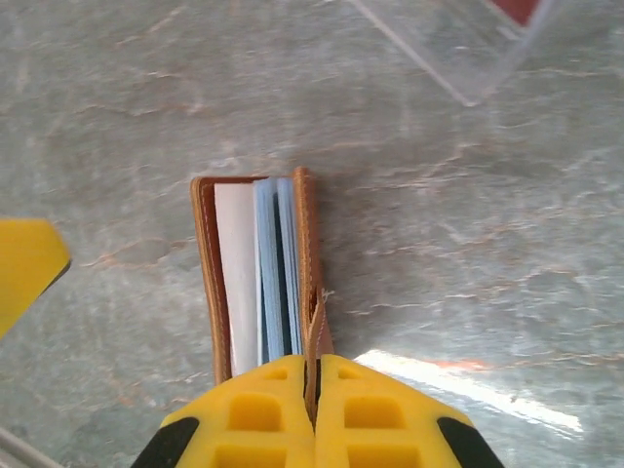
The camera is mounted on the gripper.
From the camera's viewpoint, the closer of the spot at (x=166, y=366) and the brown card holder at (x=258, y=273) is the brown card holder at (x=258, y=273).
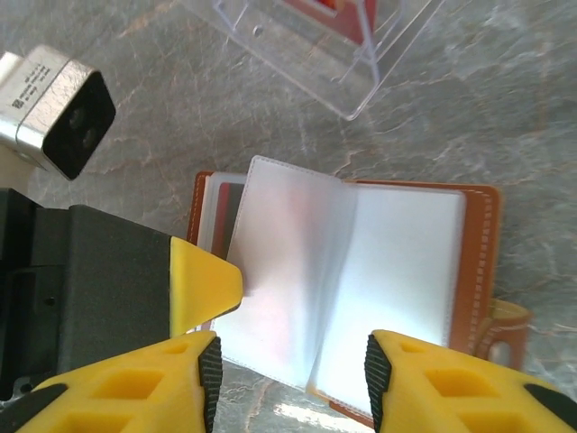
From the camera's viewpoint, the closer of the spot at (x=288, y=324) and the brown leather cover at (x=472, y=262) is the brown leather cover at (x=472, y=262).
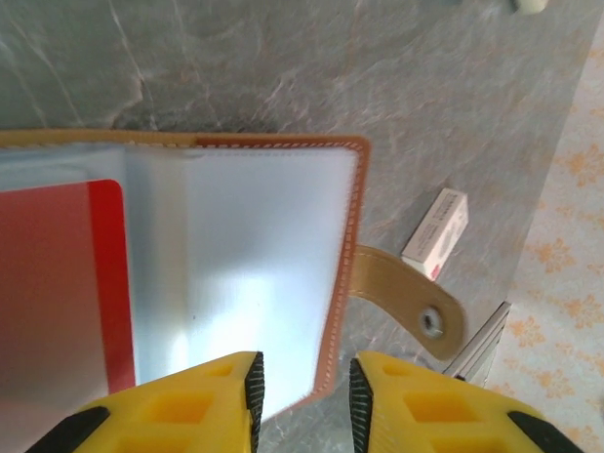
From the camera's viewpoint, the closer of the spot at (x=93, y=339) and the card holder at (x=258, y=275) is the spot at (x=93, y=339).
